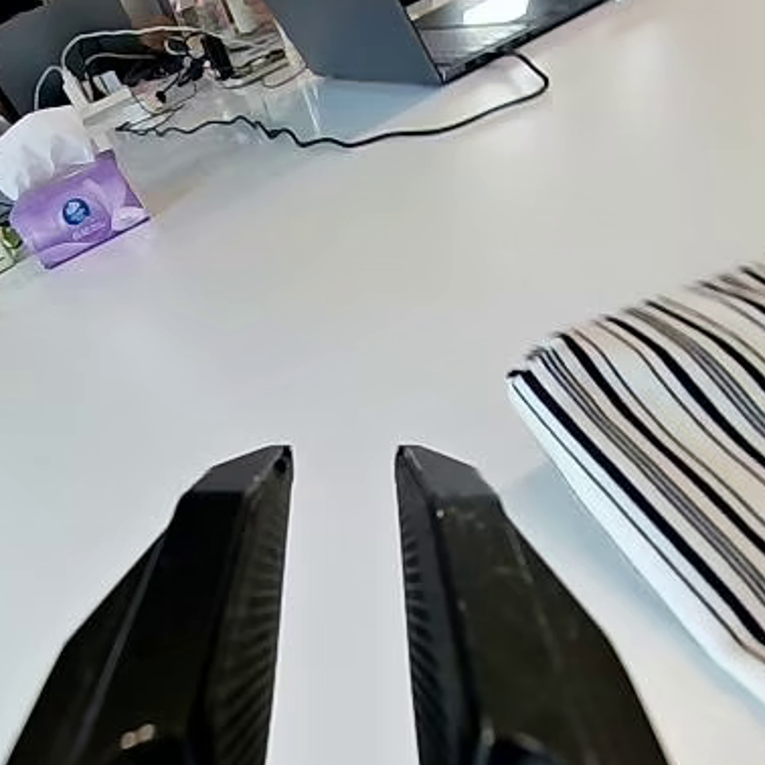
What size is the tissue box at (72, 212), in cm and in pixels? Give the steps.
True span ≈ 11.1 cm
Endpoints: (23, 238), (128, 185)
Apparent span = √((128 - 23)² + (238 - 185)²) = 118 px
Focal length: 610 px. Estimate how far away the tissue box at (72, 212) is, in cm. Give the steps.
Distance from the camera = focal length · true span / apparent span = 610 · 11.1 / 118 = 57.4 cm
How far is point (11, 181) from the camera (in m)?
0.597
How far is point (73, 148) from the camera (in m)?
0.595
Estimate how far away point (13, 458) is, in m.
0.341
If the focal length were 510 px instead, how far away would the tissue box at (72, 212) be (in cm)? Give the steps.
Distance from the camera = focal length · true span / apparent span = 510 · 11.1 / 118 = 48.0 cm
